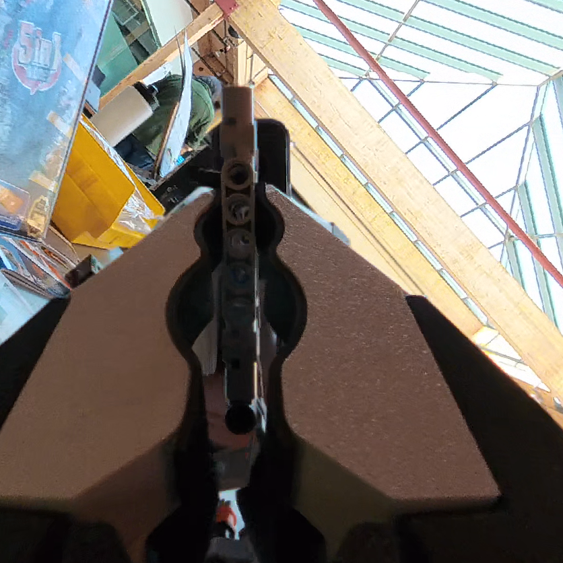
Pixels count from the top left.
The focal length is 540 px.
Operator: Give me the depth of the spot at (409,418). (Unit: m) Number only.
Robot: 0.077
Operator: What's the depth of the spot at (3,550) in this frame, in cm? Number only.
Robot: 6.0
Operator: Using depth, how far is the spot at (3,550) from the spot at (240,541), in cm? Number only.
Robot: 13.2
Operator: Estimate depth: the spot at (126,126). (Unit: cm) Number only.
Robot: 106.1
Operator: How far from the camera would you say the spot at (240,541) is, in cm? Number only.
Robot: 18.0
